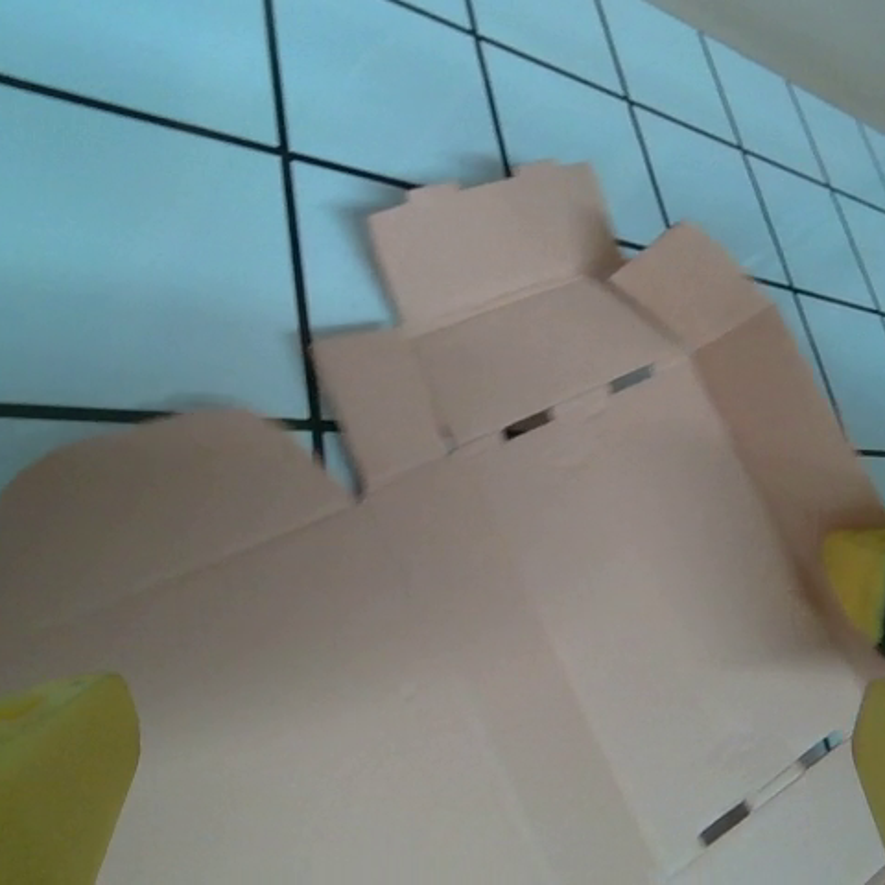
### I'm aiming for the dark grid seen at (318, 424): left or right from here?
Left.

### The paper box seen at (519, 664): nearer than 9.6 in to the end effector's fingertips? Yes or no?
Yes.

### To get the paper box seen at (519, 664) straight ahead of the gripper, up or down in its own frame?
Down.

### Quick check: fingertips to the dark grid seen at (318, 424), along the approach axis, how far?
12.8 cm.

